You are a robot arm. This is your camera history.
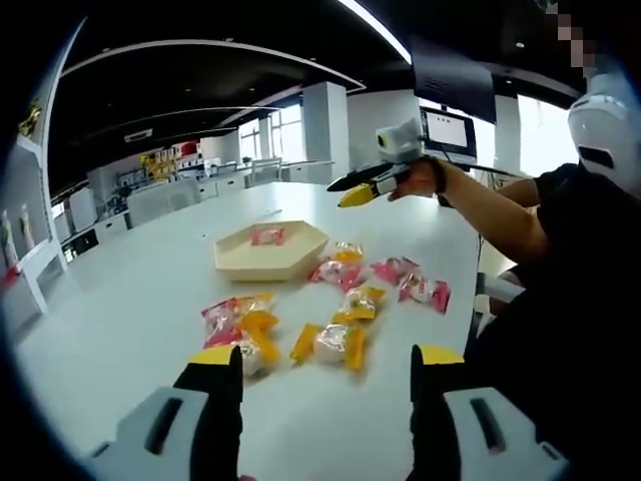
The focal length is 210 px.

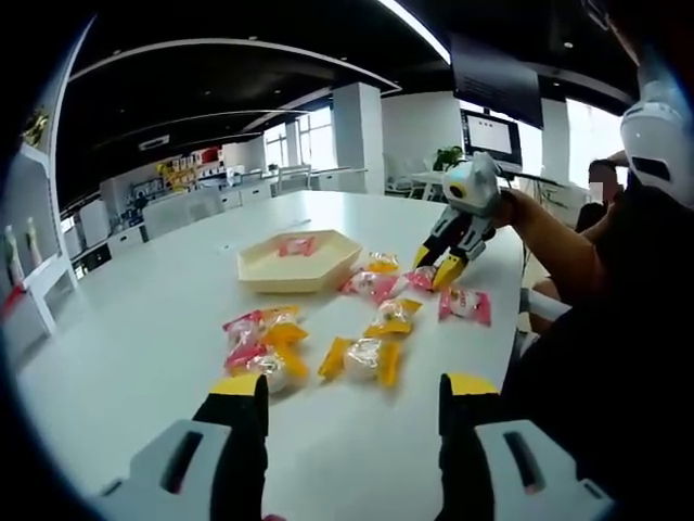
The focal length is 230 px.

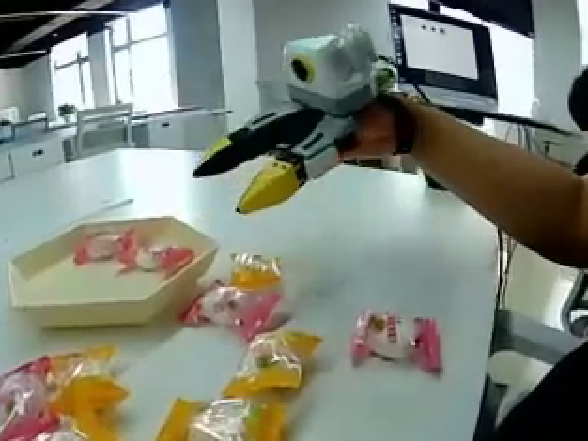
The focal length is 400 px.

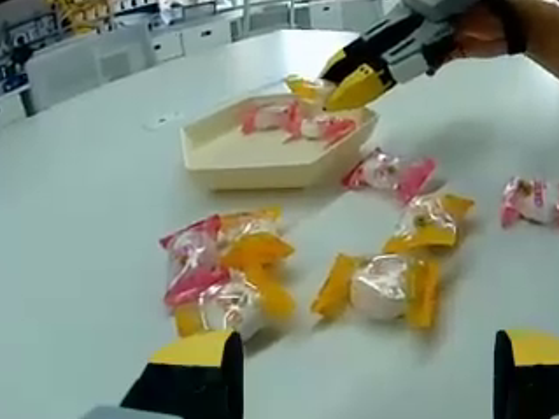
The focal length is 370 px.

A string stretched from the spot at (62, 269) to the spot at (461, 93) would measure 0.5 m.
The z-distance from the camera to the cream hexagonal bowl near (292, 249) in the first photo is 0.4 m.
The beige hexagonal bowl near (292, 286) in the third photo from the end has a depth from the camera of 0.3 m.
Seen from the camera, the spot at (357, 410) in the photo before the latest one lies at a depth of 0.2 m.
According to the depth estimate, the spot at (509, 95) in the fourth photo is 0.4 m from the camera.
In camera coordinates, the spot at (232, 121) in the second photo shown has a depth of 4.6 m.
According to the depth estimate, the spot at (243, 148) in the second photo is 5.7 m from the camera.
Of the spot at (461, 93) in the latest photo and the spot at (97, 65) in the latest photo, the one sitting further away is the spot at (97, 65) in the latest photo.
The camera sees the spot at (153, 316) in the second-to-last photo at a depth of 0.3 m.
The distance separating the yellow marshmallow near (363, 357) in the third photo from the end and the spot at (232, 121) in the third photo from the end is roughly 6.7 m.
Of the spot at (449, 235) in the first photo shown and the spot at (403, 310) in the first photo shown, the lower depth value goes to the spot at (403, 310) in the first photo shown.
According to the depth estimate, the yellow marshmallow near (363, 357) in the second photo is 0.2 m from the camera.
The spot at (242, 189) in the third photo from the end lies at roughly 2.3 m from the camera.
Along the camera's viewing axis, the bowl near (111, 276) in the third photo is 0.4 m out.
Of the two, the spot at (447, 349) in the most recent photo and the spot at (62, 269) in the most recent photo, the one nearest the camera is the spot at (447, 349) in the most recent photo.
